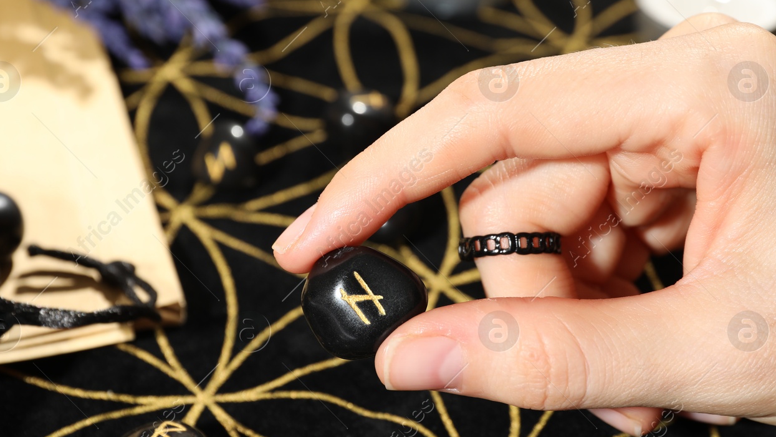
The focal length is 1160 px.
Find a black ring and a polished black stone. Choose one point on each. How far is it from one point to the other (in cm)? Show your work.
Black ring: at (508, 245), depth ≈ 21.1 cm
Polished black stone: at (359, 299), depth ≈ 19.1 cm
Gap across the image ≈ 2.8 cm
Depth gap = 21.1 - 19.1 = 2.0 cm
Straight-line distance = √(gap across the image² + depth gap²) = √(2.8² + 2.0²) = 3.4 cm
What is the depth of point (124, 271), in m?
0.224
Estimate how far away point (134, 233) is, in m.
0.236
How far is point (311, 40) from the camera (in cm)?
29.2
